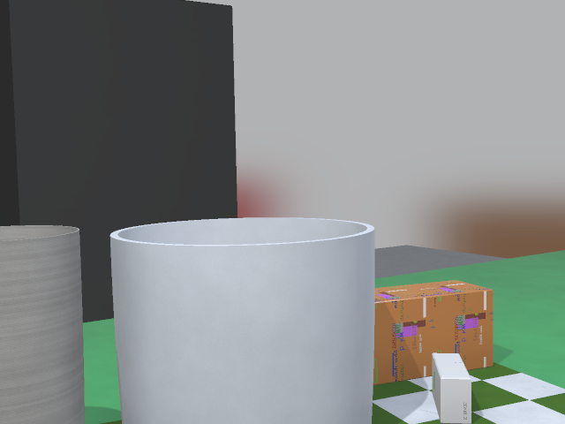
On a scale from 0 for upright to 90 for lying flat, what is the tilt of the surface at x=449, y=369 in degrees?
90
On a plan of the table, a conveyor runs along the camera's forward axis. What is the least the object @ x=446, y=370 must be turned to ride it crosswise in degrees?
83
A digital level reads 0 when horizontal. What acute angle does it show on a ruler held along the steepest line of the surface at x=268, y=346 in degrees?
89
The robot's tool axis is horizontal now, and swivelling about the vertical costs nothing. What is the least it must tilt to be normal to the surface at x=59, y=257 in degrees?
0
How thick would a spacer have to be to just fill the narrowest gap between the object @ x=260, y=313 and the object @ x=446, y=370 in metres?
0.045
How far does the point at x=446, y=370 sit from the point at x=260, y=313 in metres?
0.169
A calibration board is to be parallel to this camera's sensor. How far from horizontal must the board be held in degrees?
85
